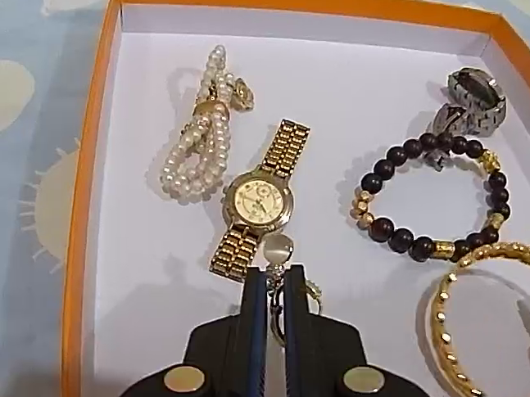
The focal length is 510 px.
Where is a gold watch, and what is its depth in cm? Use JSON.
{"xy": [257, 200], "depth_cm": 16.9}
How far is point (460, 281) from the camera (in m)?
0.170
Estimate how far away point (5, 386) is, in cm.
11.8
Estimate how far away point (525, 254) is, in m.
0.174
